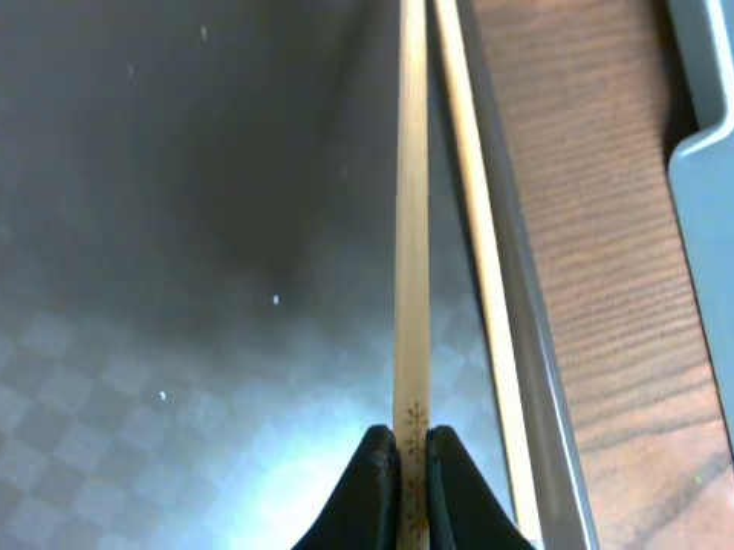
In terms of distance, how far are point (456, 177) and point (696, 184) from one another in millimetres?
92

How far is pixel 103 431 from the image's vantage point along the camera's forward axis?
160mm

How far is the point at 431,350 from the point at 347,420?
0.122 ft

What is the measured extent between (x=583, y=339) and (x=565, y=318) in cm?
1.1

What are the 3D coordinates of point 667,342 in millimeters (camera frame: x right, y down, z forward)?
(119, 27, 186)

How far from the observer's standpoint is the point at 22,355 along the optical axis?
157mm

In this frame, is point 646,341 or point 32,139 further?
point 646,341

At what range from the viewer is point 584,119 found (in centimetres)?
18.1

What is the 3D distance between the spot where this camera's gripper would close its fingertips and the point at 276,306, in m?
0.084

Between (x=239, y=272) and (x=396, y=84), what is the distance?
0.273 feet

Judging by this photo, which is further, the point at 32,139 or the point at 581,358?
the point at 581,358

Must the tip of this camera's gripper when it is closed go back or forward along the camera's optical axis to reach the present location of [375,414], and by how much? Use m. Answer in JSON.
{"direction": "forward", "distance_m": 0.076}

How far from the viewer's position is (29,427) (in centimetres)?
15.7

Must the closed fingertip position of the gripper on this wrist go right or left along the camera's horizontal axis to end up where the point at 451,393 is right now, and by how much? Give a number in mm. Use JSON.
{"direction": "right", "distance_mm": 22}

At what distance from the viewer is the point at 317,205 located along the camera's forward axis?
168 mm

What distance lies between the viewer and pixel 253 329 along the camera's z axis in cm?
16.6

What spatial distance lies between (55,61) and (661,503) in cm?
26.3

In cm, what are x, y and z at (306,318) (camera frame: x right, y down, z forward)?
(-2.0, 1.4, 16.8)

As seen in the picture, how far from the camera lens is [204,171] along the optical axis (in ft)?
0.537

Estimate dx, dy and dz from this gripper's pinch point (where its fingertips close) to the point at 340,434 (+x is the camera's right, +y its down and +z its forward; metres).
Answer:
(-0.017, 0.020, 0.074)

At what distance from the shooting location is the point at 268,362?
16.6 cm

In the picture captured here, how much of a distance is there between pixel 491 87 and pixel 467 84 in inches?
0.42

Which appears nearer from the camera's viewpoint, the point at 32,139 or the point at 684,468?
the point at 32,139

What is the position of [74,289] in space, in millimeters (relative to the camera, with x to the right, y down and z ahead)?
(-89, 4, 159)

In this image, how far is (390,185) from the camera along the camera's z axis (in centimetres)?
17.2
